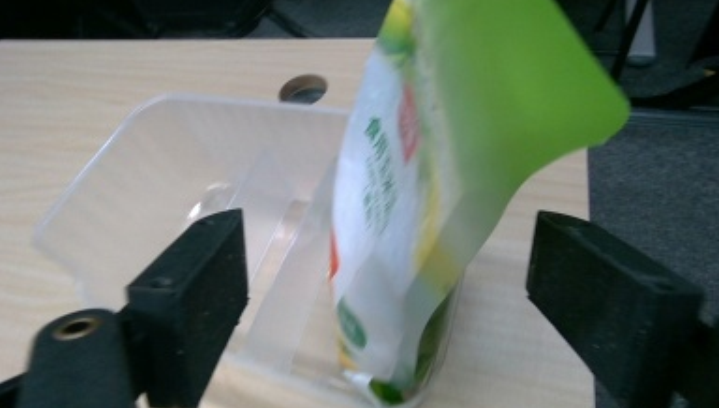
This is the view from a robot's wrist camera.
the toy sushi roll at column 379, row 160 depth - toy sushi roll not visible
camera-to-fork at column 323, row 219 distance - not in this picture
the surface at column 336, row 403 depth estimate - 236 millimetres
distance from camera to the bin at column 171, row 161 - 306 millimetres
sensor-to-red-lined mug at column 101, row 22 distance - no red-lined mug in view
